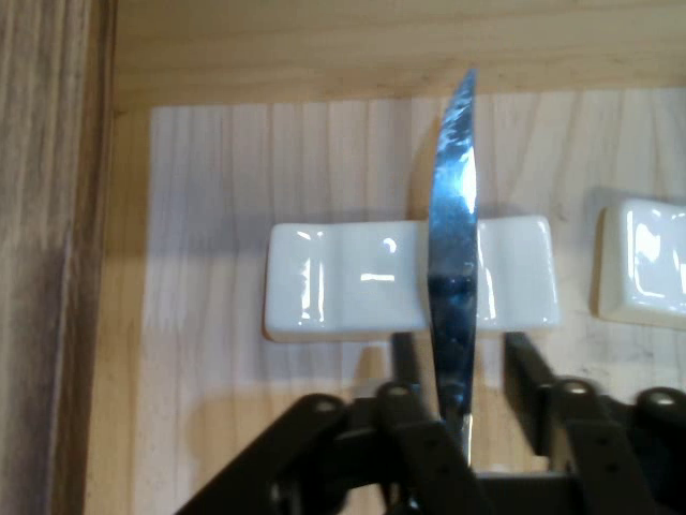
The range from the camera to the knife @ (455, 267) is 230 mm.
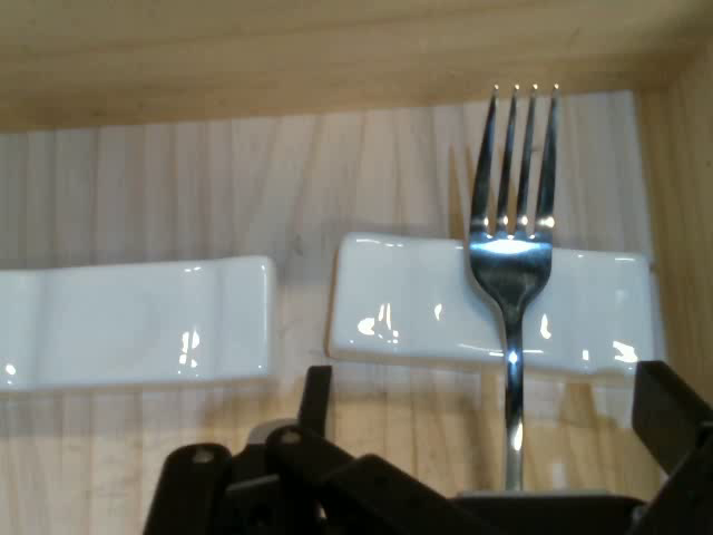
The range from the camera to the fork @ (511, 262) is 217 mm.
